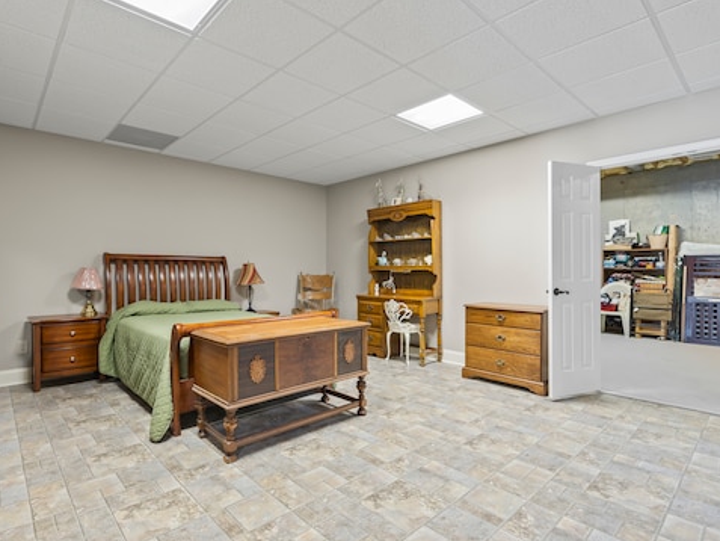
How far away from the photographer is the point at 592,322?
426 centimetres

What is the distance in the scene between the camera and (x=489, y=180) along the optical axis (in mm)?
5048

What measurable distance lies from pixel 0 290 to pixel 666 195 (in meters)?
10.3

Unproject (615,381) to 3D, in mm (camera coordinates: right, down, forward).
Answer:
(2734, 1204, 4669)

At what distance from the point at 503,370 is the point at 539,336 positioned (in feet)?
1.74

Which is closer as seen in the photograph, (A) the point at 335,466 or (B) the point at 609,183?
(A) the point at 335,466

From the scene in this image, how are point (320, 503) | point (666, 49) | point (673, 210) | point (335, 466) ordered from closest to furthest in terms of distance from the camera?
point (320, 503) → point (335, 466) → point (666, 49) → point (673, 210)

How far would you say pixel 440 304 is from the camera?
541 centimetres

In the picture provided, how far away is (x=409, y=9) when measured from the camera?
7.71 ft

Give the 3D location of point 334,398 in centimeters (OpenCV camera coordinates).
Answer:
(-27, 123, 388)

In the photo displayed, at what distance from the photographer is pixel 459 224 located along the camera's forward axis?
537cm

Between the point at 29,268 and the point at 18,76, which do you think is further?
the point at 29,268

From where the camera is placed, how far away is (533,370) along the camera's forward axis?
4.15 metres

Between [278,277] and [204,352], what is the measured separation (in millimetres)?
3573

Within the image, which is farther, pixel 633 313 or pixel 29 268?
pixel 633 313

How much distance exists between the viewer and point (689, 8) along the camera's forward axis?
8.19 ft

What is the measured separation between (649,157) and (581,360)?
1974mm

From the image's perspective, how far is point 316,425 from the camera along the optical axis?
10.4 ft

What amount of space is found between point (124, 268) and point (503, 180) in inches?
181

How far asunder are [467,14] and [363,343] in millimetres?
2399

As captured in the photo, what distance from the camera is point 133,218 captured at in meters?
4.78

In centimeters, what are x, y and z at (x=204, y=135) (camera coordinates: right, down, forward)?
(-174, -150, 434)

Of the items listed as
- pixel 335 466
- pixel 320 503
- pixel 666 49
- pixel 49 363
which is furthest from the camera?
pixel 49 363
